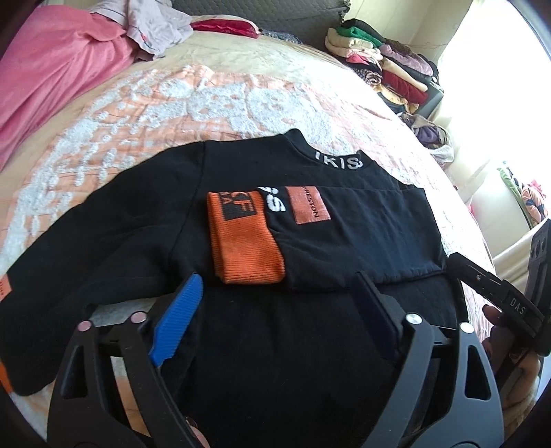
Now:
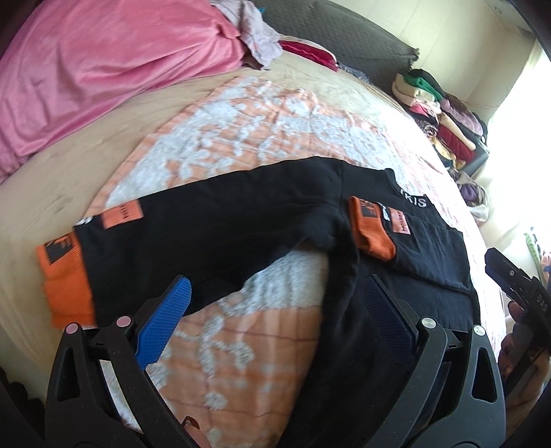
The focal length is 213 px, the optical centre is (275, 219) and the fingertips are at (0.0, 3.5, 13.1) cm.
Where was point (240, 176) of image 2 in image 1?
[69, 215]
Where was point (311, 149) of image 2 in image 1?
[169, 139]
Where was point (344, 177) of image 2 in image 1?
[206, 165]
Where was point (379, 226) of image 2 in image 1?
[259, 227]
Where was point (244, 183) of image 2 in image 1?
[71, 224]
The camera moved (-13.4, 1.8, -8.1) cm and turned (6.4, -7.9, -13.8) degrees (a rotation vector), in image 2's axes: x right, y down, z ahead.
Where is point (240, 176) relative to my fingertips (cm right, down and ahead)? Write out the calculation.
Match in image 1: (69, 215)
Lens distortion: too large to triangulate
Depth ≈ 24.5 cm
Right of the camera ≈ -4.1 cm
Down from the camera ≈ -5.1 cm
From the fingertips = (right, down, depth) - fingertips = (-4.1, -5.1, 24.5) - (0.0, 3.5, 13.1) = (-4.1, -8.6, 11.4) cm
Between the fingers? no
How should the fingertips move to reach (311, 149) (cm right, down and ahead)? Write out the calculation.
Match in image 1: (169, 139)
Lens distortion: too large to triangulate
Depth ≈ 33.4 cm
Right of the camera ≈ 6.1 cm
Down from the camera ≈ -11.6 cm
From the fingertips = (right, down, depth) - fingertips = (6.1, -11.6, 33.4) - (0.0, 3.5, 13.1) = (6.1, -15.1, 20.3) cm
Between the fingers? no
